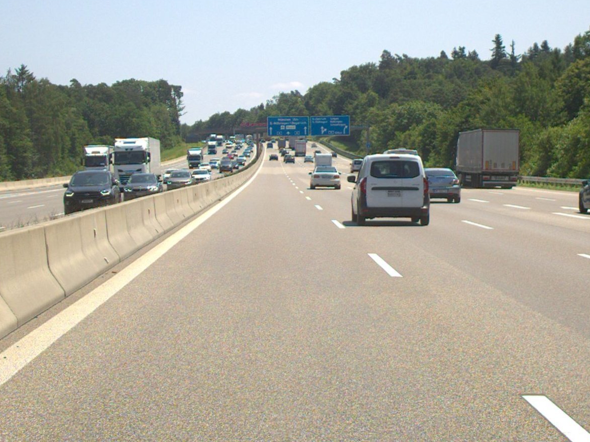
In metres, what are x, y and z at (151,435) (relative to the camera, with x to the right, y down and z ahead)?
(-0.80, 1.19, 9.63)

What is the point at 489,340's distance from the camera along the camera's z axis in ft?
48.5

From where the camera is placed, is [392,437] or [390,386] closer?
[392,437]

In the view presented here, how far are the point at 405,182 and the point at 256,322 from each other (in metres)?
25.4

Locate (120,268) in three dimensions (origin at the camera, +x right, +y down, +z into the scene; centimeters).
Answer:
(-238, 65, 2357)

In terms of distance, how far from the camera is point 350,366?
12724 mm

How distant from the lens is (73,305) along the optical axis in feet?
58.2

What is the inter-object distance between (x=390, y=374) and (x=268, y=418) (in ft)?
7.37

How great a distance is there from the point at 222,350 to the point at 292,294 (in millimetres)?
5714

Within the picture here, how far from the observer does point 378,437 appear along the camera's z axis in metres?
9.61

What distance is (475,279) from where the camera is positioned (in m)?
22.4

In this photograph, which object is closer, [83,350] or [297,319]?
[83,350]

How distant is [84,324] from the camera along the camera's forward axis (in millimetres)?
15782

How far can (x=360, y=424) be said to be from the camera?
32.9 ft

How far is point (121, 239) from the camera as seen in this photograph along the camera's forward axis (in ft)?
84.3

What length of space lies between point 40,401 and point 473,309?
25.6 ft

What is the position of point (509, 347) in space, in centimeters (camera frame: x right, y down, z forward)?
(176, 103, 1415)

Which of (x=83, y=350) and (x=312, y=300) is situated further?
(x=312, y=300)

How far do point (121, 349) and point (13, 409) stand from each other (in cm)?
329

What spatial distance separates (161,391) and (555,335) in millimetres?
5039

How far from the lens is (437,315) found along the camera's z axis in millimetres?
17092

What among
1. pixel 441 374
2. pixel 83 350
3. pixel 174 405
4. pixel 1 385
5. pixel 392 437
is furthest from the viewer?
pixel 83 350

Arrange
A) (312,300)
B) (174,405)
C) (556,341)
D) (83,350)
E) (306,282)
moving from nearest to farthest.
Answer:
(174,405), (83,350), (556,341), (312,300), (306,282)
